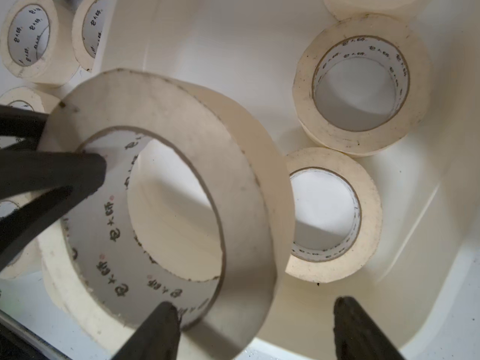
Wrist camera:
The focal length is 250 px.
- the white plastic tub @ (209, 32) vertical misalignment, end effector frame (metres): up 0.094
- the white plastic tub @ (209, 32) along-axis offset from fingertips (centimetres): 27.8
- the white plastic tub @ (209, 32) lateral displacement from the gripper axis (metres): left 0.050
